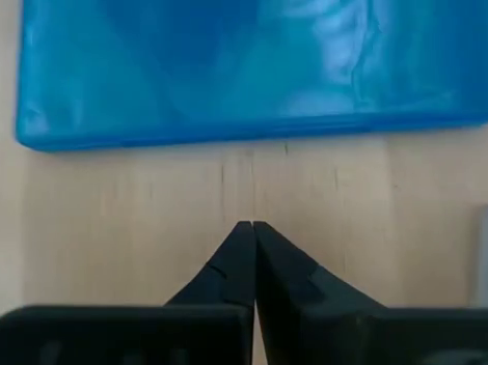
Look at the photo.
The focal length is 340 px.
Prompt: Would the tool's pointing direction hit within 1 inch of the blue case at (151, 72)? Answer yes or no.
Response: No

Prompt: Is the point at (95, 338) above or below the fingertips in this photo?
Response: Below

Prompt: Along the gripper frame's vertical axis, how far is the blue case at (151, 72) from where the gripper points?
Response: 2.0 inches up

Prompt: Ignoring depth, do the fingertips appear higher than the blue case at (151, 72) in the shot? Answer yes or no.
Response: No

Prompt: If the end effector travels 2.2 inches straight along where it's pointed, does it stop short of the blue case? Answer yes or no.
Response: No

